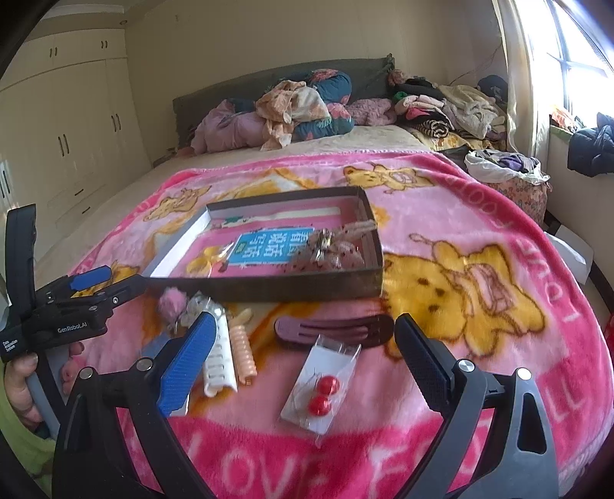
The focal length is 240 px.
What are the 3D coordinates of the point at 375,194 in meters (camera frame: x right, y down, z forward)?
(0.139, -0.115, 0.445)

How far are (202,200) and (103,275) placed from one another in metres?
0.397

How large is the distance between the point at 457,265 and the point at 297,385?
23.3 cm

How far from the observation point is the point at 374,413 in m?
0.137

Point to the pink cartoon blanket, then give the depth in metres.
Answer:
(480, 269), 0.238 metres

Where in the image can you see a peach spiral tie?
(242, 353)

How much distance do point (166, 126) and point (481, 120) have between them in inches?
121.06

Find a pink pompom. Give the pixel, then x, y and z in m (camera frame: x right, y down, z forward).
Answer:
[173,303], at (-0.145, 0.057, 0.225)

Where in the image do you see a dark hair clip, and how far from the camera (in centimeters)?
(334, 330), 20.5 centimeters

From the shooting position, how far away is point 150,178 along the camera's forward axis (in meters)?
1.244

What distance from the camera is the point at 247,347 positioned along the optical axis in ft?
0.667

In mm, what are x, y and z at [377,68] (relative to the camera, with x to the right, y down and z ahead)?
(619, -1569, 1487)

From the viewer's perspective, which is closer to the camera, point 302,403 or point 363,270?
point 302,403

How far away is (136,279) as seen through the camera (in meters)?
0.164

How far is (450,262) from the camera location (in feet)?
0.850

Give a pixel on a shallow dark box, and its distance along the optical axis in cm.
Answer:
(269,292), 24.1 cm

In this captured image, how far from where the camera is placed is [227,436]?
140 mm

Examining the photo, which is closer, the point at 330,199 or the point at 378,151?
the point at 330,199

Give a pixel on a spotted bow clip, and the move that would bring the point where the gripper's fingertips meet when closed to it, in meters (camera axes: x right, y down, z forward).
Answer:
(334, 250), offset (0.030, -0.039, 0.125)

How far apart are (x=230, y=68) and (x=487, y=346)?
2.681 meters

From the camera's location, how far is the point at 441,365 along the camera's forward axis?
66 mm

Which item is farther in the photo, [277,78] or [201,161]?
[277,78]

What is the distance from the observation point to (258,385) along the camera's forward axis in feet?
0.593
